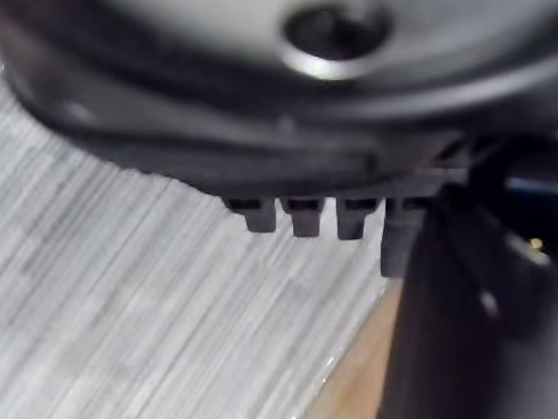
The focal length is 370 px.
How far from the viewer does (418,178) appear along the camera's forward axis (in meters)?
0.064

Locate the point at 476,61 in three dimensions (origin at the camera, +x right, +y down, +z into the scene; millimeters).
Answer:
(22, -16, 39)

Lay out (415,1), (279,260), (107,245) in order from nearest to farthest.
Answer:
(415,1), (107,245), (279,260)

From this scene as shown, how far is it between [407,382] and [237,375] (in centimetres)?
98.8

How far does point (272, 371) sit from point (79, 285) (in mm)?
579

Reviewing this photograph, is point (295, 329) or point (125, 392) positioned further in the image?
point (295, 329)

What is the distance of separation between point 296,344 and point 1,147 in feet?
2.569

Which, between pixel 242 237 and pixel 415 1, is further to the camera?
pixel 242 237

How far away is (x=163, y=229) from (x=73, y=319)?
0.218 metres

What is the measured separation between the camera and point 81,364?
71.4 cm

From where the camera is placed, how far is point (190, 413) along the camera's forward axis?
0.903 metres

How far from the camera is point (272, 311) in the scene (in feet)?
3.043

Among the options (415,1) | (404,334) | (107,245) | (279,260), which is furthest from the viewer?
(279,260)

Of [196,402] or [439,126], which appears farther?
[196,402]

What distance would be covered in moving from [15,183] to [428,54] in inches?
26.55

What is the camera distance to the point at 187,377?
0.858m

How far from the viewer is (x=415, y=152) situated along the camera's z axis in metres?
0.049

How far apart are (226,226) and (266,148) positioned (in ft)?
2.382

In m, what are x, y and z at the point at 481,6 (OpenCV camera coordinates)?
(0.021, -0.021, 0.038)

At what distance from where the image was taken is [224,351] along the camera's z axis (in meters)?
0.889

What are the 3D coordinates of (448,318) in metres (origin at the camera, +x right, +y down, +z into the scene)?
(0.023, 0.015, 0.046)

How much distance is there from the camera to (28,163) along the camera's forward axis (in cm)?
58.9

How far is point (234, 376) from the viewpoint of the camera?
94.0 centimetres
